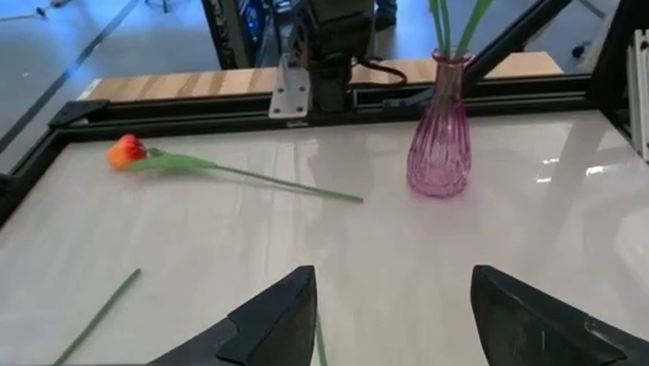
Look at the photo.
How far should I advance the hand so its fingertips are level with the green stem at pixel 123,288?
22.2 centimetres

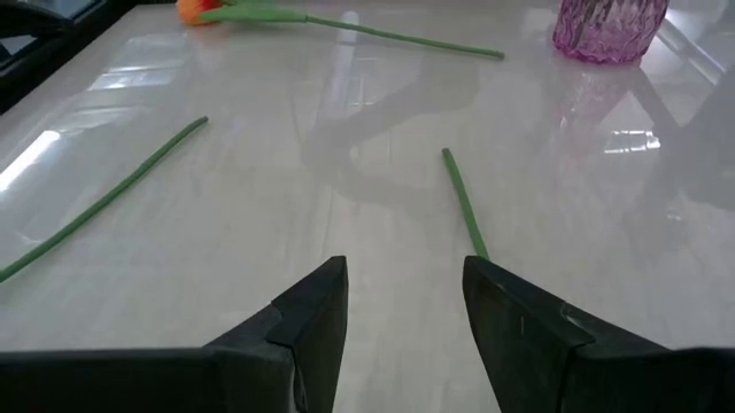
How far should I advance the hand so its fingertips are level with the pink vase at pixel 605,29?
18.5 centimetres

